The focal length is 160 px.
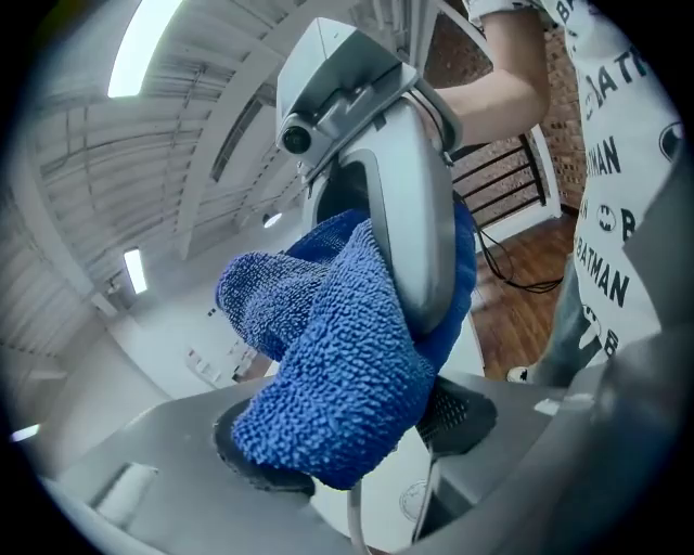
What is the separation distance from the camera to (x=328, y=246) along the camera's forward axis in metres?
0.091

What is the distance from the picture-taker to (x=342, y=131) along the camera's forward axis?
8.4 centimetres

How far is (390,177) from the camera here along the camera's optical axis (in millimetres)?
61

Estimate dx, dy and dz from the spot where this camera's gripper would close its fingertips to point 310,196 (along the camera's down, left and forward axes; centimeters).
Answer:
(-11.9, 4.0, 0.9)

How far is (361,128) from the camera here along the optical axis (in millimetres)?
75

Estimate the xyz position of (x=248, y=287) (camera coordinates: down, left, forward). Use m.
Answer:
(0.004, 0.045, 0.065)

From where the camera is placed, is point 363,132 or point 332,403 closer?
point 332,403

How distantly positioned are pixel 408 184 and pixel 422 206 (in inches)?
0.44

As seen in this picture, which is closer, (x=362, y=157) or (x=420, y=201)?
(x=420, y=201)

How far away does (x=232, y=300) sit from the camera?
6.5 centimetres

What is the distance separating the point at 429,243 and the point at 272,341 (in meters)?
0.071

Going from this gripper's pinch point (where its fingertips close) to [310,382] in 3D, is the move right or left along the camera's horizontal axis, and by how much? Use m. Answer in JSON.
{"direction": "left", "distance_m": 0.020}

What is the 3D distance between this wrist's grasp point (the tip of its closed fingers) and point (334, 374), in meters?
0.073

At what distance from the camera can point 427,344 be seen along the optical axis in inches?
2.28

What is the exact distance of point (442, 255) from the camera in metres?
0.055

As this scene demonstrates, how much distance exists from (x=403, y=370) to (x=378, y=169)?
8.0 centimetres

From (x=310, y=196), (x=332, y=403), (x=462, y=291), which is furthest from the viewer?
(x=310, y=196)

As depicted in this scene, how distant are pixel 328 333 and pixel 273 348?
0.032 m

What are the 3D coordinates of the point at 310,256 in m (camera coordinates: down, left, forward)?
(-0.013, 0.022, 0.089)

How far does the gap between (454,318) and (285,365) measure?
70 mm

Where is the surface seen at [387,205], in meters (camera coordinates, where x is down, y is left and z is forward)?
(-0.030, -0.015, 0.061)

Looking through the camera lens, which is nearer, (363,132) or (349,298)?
(349,298)

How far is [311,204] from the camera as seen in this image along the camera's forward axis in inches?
4.60

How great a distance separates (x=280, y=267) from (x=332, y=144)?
0.297 ft

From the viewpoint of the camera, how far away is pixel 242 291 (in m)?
0.065

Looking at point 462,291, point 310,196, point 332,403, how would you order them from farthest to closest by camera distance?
point 310,196 > point 462,291 > point 332,403
